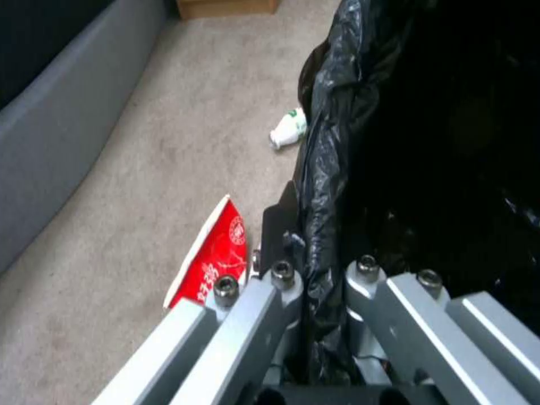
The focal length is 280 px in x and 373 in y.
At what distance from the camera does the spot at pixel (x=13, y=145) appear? Approximately 0.533 meters.
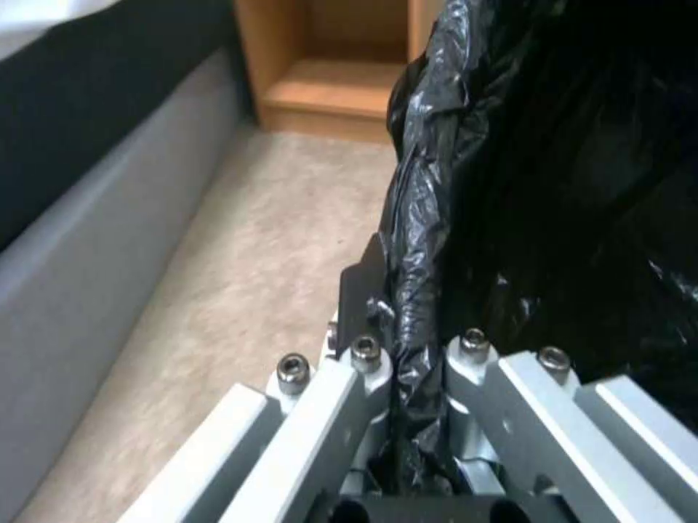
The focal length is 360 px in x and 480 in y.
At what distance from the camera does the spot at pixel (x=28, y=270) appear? Approximately 0.393 meters.
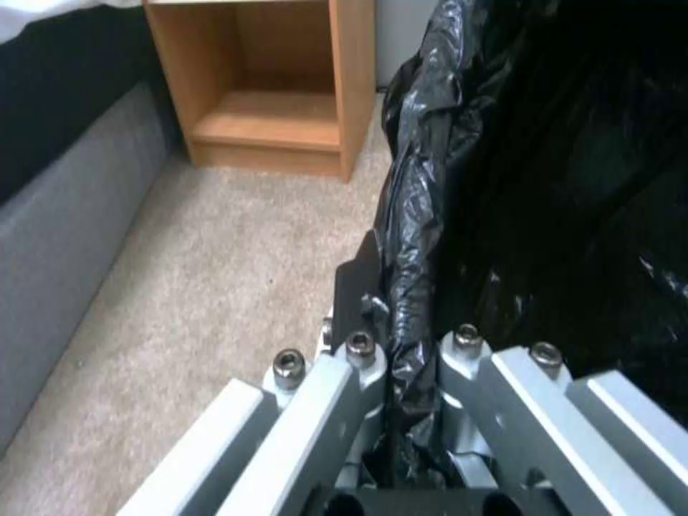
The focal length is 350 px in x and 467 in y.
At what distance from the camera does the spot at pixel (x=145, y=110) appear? Approximately 0.737 meters.
